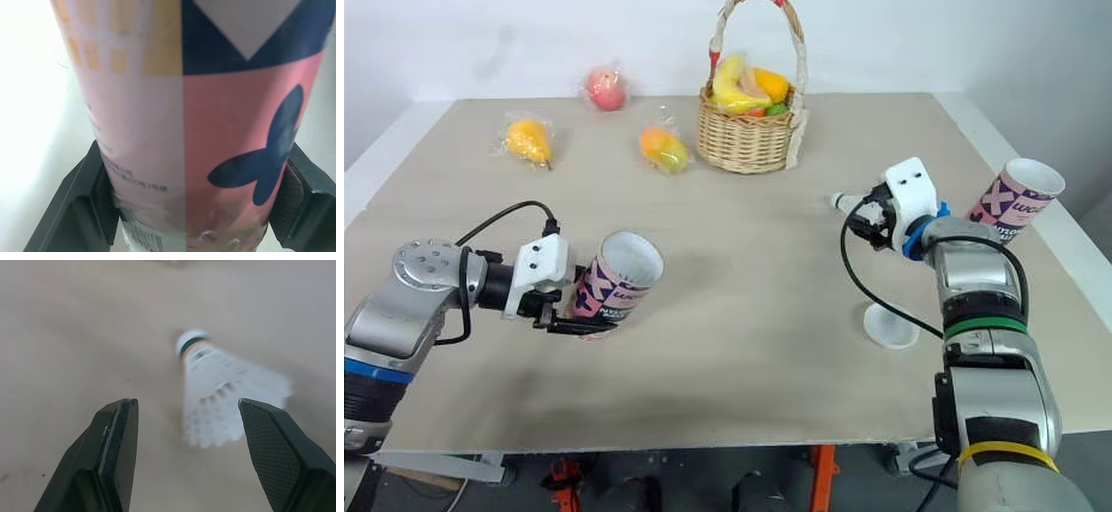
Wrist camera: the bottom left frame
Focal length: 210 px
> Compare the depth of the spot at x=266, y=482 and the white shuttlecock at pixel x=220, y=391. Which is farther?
The white shuttlecock at pixel x=220, y=391
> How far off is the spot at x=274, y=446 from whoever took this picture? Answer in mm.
69 millimeters
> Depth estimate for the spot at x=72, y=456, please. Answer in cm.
5.9 centimeters
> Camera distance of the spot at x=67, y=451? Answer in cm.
6.2 centimeters
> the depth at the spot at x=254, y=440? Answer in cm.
8.5 centimeters
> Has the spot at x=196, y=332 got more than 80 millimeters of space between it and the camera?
Yes
